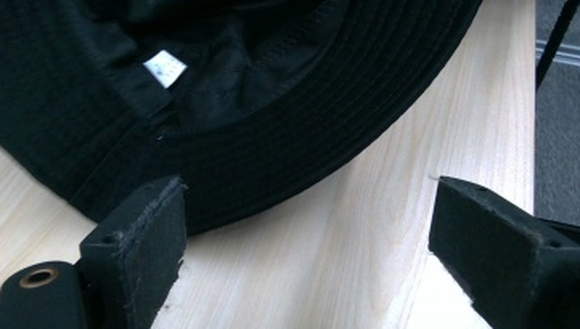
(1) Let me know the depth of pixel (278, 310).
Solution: roughly 0.175 m
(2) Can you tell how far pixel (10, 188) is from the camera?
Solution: roughly 0.216 m
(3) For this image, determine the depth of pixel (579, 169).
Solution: roughly 0.934 m
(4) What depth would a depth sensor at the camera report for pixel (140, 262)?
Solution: roughly 0.071 m
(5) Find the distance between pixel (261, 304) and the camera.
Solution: roughly 0.176 m
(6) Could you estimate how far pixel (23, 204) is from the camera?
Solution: roughly 0.210 m
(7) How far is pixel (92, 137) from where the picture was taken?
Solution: roughly 0.197 m
